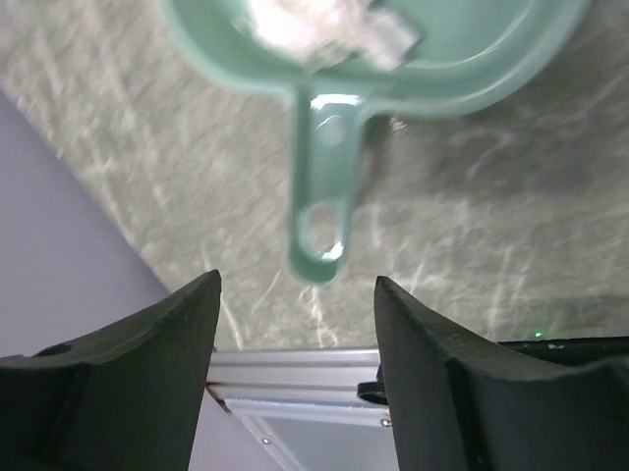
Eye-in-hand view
1. Distance of pixel (219, 339) from the lens? Report lengths in centimetres. Don't use digits.
thirty-three centimetres
2. quick q: pixel (295, 355) farther from cam than pixel (583, 279)? Reply YES or NO.
YES
3. Where along the depth axis is pixel (276, 58), counting from the camera? Report lengths in centimetres. Don't use digits.
sixteen centimetres
4. Is pixel (28, 52) more in the foreground than pixel (413, 307)? Reply YES or NO.
NO
5. What's the depth to pixel (214, 139)? Report lengths in centimetres. Don't use digits.
twenty centimetres
6. Distance of pixel (276, 58) relative to pixel (214, 139)? Report lengths in centimetres. Don't use digits.
six centimetres
7. Quick check: how far is pixel (219, 339) from pixel (413, 307)? Report lengths in centimetres. Don't use digits.
twenty-five centimetres
